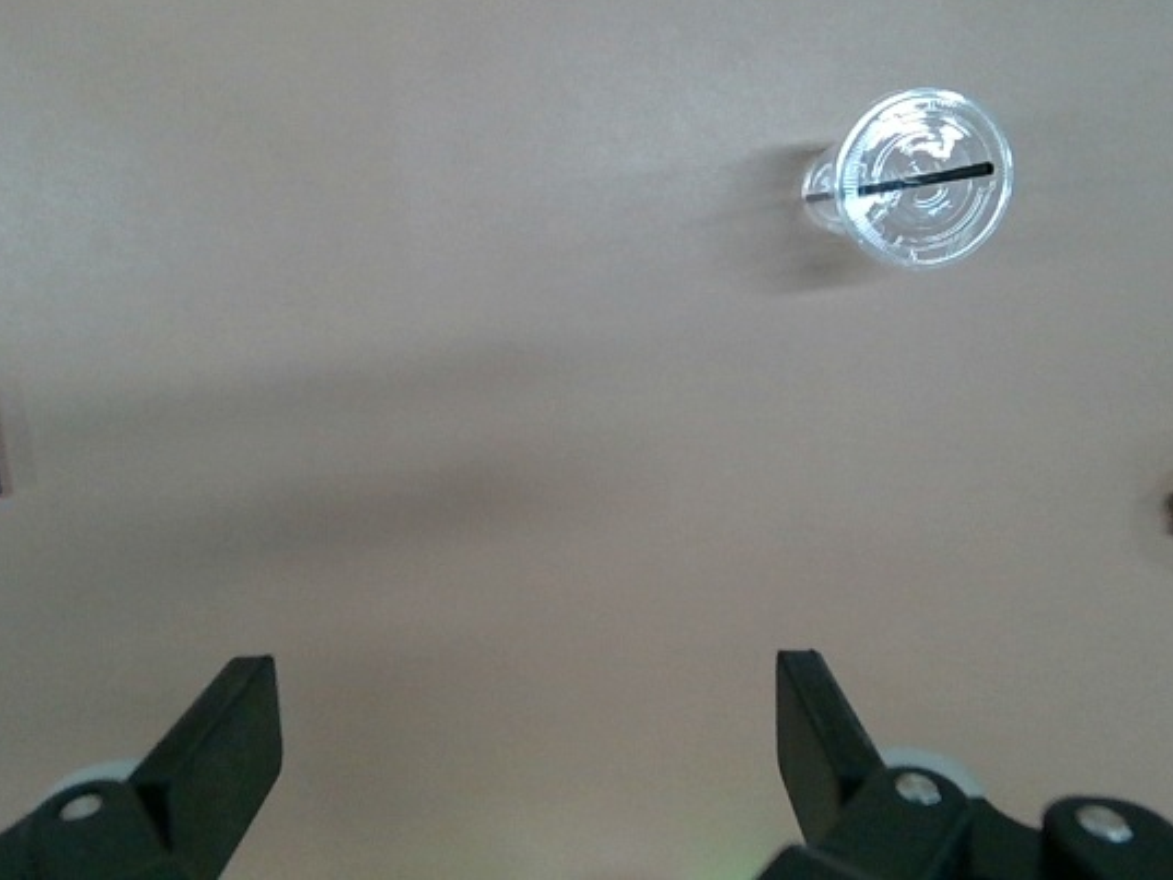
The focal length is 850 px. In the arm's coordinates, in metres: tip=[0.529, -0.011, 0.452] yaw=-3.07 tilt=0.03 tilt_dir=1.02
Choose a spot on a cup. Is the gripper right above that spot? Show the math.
Cup: at (925, 180)
Where the gripper would land: (575, 351)
Offset right in the picture ≈ 0.196 m
Offset up in the picture ≈ 0.110 m
Picture right, in the arm's axes = (cos(yaw), sin(yaw)) = (cos(-3.07), sin(-3.07)) = (-0.997, -0.072)
Picture up, in the arm's axes = (-sin(yaw), cos(yaw)) = (0.072, -0.997)
Move = offset right * picture right + offset up * picture up = 0.196 * (-0.997, -0.072) + 0.110 * (0.072, -0.997) = (-0.187, -0.124) m
New position = tip + move = (0.529, -0.011) + (-0.187, -0.124) = (0.342, -0.135) m
Length of the move = sqrt((-0.187)^2 + (-0.124)^2) = 0.224 m
Lined up (within 0.02 m)? 0.224 >= 0.02, so no
